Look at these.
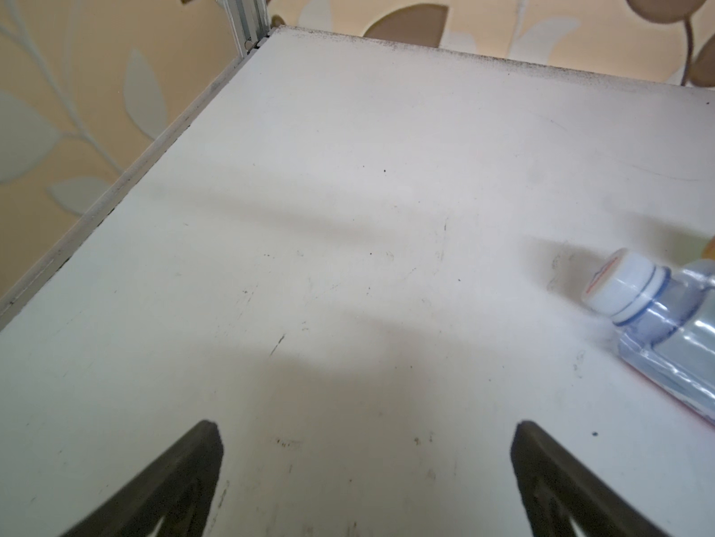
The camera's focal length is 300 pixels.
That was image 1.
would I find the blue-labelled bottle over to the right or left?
right
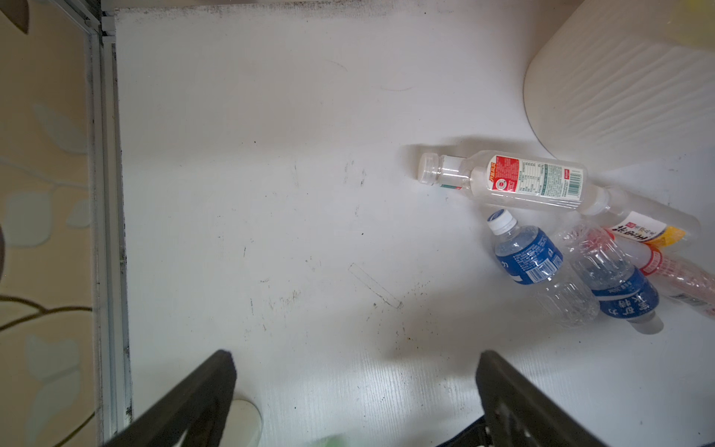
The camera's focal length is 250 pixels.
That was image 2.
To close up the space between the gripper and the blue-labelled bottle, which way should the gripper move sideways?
right
